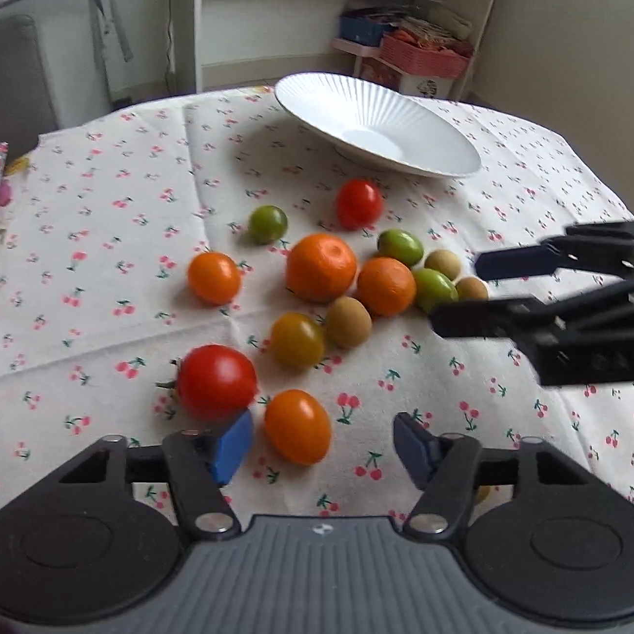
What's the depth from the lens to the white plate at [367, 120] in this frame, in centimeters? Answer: I'd estimate 34.6 centimeters.
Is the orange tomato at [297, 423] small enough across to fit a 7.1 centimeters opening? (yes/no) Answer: yes
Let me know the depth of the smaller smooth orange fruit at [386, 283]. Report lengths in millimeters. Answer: 209 millimeters.
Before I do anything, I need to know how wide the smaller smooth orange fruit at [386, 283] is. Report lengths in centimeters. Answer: About 3.7 centimeters, judging by the image.
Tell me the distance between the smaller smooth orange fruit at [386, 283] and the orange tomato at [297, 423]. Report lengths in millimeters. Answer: roughly 98 millimeters
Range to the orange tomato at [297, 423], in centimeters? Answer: Roughly 15.9 centimeters from the viewpoint.
